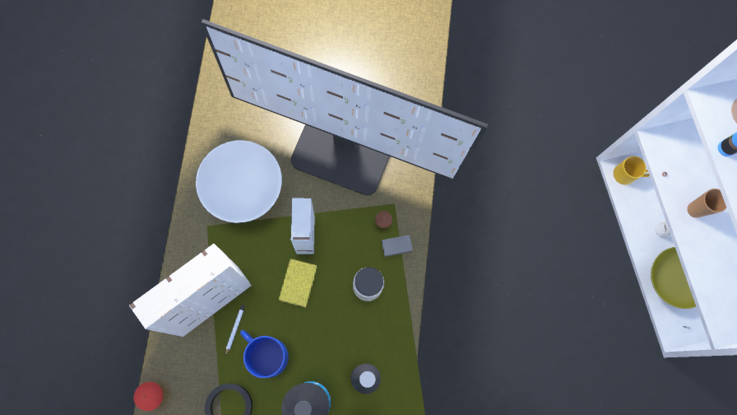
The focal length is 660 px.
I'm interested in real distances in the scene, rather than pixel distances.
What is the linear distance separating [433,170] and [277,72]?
16.59 inches

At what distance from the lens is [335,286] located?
1.53 meters

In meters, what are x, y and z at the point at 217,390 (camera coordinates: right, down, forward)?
(-0.329, 0.398, 1.447)

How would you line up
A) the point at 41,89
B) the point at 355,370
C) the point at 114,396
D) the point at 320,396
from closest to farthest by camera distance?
the point at 320,396 < the point at 355,370 < the point at 114,396 < the point at 41,89

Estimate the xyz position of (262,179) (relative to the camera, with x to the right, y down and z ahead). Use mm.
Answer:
(-251, -66, 1581)

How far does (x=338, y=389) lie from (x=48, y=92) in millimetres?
1508

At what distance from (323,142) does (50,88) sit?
3.931 feet

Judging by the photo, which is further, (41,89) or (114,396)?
(41,89)

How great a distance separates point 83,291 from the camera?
82.82 inches

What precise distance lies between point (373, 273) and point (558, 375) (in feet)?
3.14

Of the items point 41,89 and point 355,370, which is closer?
point 355,370

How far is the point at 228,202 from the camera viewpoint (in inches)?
61.65

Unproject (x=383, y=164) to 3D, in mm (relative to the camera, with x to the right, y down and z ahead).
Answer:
(37, -104, 1598)

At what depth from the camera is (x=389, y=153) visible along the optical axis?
149.0cm

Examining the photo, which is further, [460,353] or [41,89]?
[41,89]

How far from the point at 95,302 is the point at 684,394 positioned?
1.88 metres

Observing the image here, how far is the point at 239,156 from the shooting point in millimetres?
1572

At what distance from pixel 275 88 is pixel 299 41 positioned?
352 mm

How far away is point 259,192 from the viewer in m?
1.58

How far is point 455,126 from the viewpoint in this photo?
47.81 inches

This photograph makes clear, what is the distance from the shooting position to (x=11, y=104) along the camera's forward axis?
7.354 ft

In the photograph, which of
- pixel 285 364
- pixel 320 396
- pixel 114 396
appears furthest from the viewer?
pixel 114 396

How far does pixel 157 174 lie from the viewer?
7.228 feet
